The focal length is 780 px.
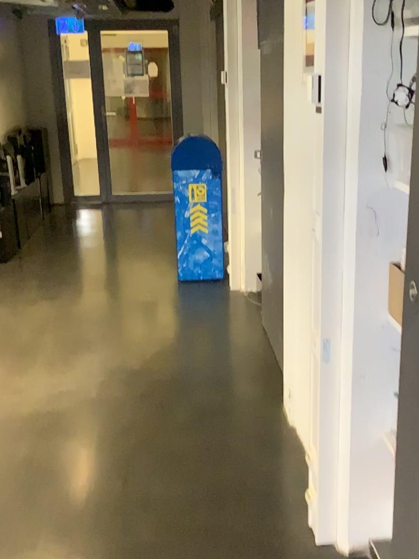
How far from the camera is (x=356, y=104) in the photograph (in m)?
2.20

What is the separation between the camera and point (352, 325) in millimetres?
2363

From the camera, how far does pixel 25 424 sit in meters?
3.57

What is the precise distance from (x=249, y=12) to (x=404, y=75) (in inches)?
100

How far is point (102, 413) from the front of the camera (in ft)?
12.0

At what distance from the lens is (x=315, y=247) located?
2.41 metres

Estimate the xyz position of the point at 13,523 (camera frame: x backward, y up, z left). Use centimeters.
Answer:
(-278, -87, 69)

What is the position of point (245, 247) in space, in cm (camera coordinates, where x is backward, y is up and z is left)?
(-498, 20, -23)

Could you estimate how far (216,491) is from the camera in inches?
117

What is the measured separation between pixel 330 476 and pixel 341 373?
15.0 inches

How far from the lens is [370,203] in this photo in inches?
88.5

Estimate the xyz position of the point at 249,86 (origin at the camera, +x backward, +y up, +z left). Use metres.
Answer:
(-4.50, 1.10, -0.23)

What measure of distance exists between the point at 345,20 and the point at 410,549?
140 centimetres

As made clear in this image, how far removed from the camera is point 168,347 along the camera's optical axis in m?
4.48

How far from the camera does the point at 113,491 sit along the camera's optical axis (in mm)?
2989
